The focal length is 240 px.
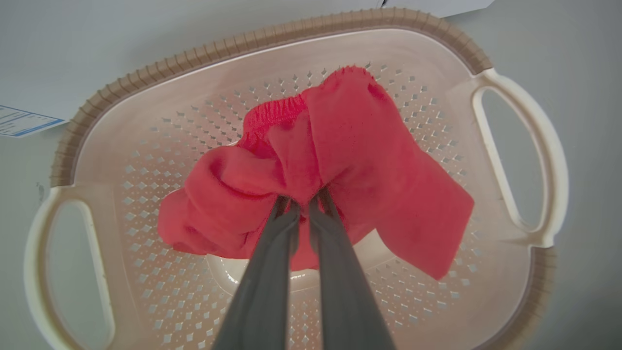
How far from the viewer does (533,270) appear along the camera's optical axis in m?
0.145

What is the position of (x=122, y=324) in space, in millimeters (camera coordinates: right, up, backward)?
(-129, -108, -160)

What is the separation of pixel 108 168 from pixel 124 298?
96mm

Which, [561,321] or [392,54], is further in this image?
[561,321]

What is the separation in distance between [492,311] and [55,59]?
1.230 ft

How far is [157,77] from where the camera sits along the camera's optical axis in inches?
6.12

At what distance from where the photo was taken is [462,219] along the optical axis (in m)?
0.125

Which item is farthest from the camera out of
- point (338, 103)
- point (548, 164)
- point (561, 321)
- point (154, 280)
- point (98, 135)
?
point (561, 321)

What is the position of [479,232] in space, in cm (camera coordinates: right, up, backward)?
(13.5, -5.0, -18.7)

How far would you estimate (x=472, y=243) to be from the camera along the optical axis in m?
0.194

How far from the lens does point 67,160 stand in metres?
0.147

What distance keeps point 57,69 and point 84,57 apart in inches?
1.15

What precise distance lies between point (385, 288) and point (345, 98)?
22.1cm

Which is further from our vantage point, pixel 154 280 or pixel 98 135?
pixel 154 280

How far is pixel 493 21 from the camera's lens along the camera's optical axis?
32.0cm

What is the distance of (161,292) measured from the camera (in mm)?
205

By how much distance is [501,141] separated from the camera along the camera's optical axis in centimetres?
30.4

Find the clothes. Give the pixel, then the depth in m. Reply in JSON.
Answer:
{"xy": [340, 145], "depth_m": 0.101}
